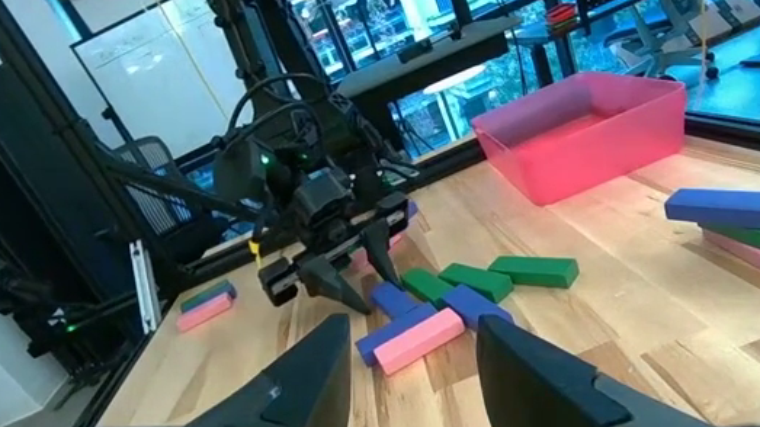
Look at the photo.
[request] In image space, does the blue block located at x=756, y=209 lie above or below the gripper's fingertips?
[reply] Above.
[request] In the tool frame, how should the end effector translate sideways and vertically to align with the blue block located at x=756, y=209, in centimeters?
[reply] Right 22.9 cm, down 2.5 cm.
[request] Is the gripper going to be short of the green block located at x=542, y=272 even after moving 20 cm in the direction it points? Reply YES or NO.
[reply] YES.
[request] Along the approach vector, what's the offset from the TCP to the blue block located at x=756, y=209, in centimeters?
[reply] 19.7 cm.
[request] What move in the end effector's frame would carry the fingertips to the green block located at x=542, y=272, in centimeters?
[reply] Right 12.2 cm, down 9.8 cm, forward 26.6 cm.
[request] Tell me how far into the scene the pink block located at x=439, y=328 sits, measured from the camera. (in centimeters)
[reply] 38.2 cm.
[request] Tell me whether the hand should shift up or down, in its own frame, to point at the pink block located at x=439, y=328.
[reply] Down.
